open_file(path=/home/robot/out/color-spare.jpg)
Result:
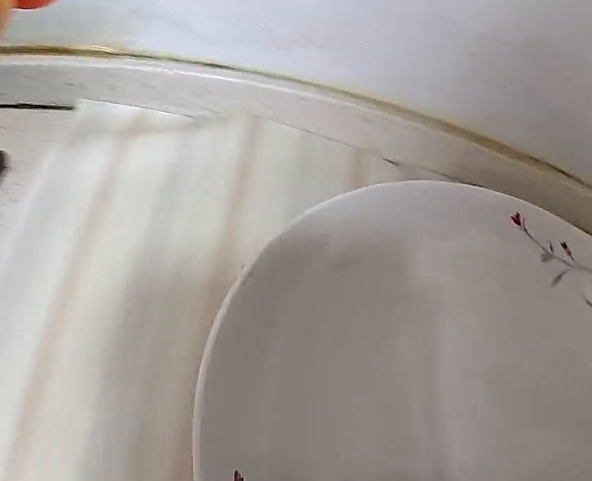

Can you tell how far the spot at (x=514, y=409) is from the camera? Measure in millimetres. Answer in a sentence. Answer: The photo places the spot at (x=514, y=409) at a depth of 154 millimetres.
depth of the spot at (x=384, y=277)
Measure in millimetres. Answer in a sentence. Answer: Looking through the camera, the spot at (x=384, y=277) is about 167 millimetres away.
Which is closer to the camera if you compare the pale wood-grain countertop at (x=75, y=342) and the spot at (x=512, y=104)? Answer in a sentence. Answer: Of the pale wood-grain countertop at (x=75, y=342) and the spot at (x=512, y=104), the one in front from the camera's view is the pale wood-grain countertop at (x=75, y=342).
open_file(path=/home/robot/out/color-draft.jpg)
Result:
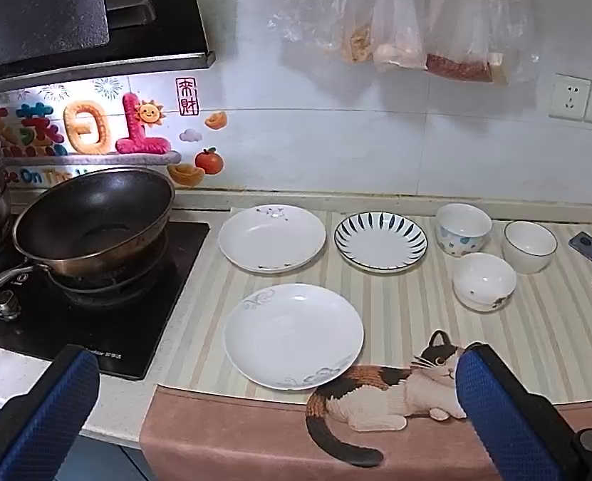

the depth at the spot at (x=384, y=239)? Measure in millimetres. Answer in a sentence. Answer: From the lens, the spot at (x=384, y=239) is about 849 millimetres away.
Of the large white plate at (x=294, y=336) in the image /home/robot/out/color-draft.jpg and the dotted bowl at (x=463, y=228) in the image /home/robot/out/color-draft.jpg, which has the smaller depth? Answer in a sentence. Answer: Out of the large white plate at (x=294, y=336) in the image /home/robot/out/color-draft.jpg and the dotted bowl at (x=463, y=228) in the image /home/robot/out/color-draft.jpg, closest to the camera is the large white plate.
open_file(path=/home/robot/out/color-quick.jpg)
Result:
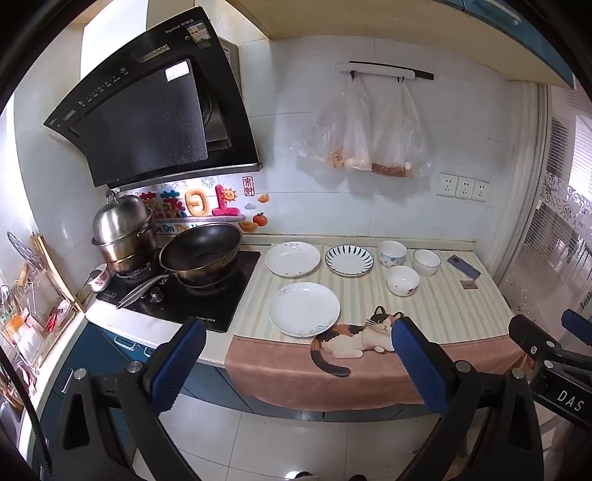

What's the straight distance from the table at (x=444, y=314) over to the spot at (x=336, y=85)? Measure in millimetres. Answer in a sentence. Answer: Between the table at (x=444, y=314) and the spot at (x=336, y=85), the distance is 793 millimetres.
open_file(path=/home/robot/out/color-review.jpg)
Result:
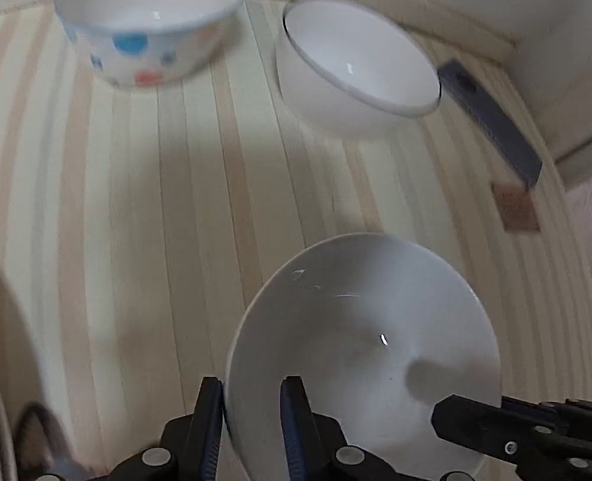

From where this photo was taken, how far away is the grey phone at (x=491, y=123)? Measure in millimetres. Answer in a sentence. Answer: The grey phone at (x=491, y=123) has a depth from the camera of 329 millimetres.
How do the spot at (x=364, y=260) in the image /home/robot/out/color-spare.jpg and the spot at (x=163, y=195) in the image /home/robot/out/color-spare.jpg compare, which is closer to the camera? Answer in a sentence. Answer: Comparing how far the spot at (x=364, y=260) in the image /home/robot/out/color-spare.jpg and the spot at (x=163, y=195) in the image /home/robot/out/color-spare.jpg are from the camera, the nearer is the spot at (x=364, y=260) in the image /home/robot/out/color-spare.jpg.
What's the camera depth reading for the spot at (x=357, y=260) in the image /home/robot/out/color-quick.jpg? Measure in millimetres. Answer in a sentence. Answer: The spot at (x=357, y=260) in the image /home/robot/out/color-quick.jpg is at a depth of 832 millimetres.
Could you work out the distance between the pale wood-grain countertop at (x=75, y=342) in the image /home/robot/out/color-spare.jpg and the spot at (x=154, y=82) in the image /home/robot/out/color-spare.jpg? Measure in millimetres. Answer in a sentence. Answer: The spot at (x=154, y=82) in the image /home/robot/out/color-spare.jpg lies at a distance from the pale wood-grain countertop at (x=75, y=342) in the image /home/robot/out/color-spare.jpg of about 202 millimetres.
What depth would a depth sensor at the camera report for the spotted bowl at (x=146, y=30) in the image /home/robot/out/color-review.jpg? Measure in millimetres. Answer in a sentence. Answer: The z-distance from the camera to the spotted bowl at (x=146, y=30) in the image /home/robot/out/color-review.jpg is 150 millimetres.
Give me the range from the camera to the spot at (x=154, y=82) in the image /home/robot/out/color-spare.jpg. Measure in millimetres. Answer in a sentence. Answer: The range from the camera to the spot at (x=154, y=82) in the image /home/robot/out/color-spare.jpg is 345 millimetres.
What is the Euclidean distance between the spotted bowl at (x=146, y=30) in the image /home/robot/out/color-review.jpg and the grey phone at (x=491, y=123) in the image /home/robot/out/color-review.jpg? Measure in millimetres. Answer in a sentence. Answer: The Euclidean distance from the spotted bowl at (x=146, y=30) in the image /home/robot/out/color-review.jpg to the grey phone at (x=491, y=123) in the image /home/robot/out/color-review.jpg measures 330 millimetres.
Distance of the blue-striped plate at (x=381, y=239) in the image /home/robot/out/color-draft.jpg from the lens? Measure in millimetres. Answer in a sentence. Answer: Relative to the camera, the blue-striped plate at (x=381, y=239) in the image /home/robot/out/color-draft.jpg sits at a depth of 849 millimetres.
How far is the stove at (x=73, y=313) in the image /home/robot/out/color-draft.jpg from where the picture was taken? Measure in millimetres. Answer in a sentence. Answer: The z-distance from the camera to the stove at (x=73, y=313) in the image /home/robot/out/color-draft.jpg is 692 millimetres.
